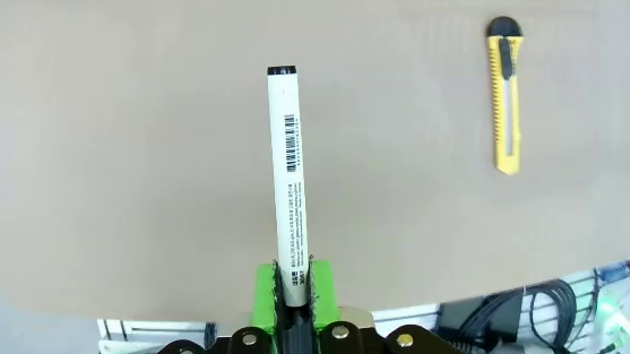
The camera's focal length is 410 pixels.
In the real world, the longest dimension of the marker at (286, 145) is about 0.081 m.
